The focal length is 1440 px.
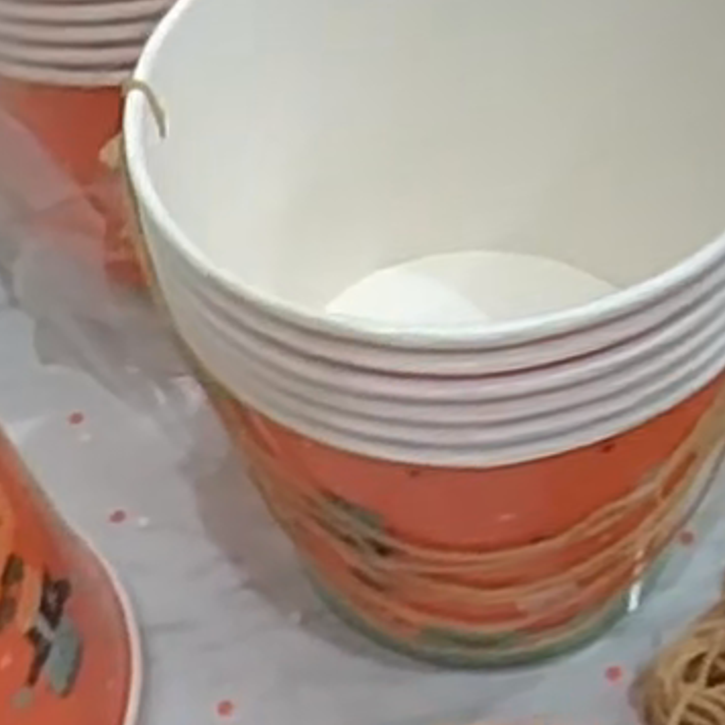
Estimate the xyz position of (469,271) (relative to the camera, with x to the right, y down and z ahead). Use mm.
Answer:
(36, -30, 484)

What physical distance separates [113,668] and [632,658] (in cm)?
15.7

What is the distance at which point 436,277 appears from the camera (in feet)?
1.57

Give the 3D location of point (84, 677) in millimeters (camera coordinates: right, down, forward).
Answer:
(-78, 89, 408)

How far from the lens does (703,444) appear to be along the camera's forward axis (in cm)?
39.0

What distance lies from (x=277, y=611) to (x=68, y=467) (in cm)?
9.6

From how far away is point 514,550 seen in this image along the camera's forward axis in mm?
379

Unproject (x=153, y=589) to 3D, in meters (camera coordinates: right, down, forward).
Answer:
(-0.068, 0.074, 0.471)

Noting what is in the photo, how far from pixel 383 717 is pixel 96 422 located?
6.07 inches

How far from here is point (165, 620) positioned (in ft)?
1.52

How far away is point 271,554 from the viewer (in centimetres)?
47.4

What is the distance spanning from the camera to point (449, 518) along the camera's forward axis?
14.58 inches

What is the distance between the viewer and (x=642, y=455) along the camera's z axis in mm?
364

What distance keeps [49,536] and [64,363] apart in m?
0.16

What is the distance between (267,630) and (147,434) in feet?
0.30

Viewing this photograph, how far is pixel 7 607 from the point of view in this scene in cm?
36.8

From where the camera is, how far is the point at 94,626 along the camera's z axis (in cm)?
41.6
